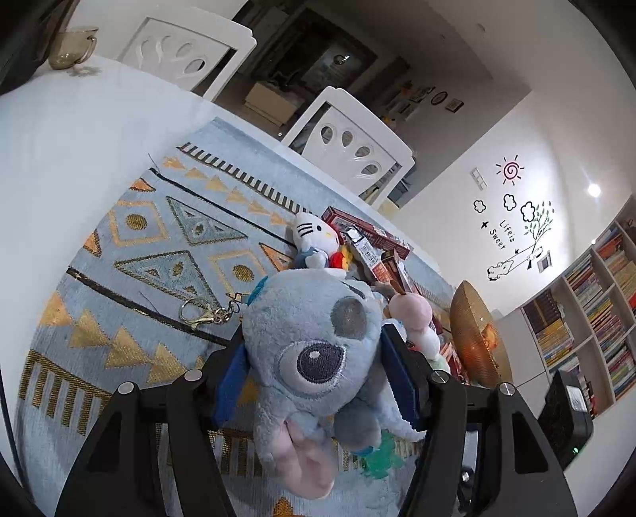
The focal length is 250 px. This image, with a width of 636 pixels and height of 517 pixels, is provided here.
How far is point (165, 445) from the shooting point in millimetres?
86

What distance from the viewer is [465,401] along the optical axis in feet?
0.189

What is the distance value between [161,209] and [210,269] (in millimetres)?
71

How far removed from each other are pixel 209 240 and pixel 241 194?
0.282 feet

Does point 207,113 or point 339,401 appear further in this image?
point 207,113

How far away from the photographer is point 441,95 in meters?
2.260

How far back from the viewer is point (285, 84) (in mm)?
3637

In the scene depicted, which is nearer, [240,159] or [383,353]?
[383,353]

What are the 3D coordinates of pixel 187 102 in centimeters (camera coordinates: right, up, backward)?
(-21.6, 27.4, -30.4)

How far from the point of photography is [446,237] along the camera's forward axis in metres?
2.278

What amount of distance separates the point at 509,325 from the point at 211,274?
181.3cm

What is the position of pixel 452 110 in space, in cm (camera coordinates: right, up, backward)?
(150.8, 169.3, -197.6)

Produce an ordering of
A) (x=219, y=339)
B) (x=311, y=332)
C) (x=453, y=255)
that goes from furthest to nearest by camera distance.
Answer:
(x=453, y=255) > (x=219, y=339) > (x=311, y=332)

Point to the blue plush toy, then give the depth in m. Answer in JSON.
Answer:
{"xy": [318, 350], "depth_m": 0.095}

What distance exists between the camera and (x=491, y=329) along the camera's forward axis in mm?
373

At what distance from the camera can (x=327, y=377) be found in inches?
3.63

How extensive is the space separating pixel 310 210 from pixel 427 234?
2.248 meters

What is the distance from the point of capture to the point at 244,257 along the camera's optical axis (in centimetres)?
20.9
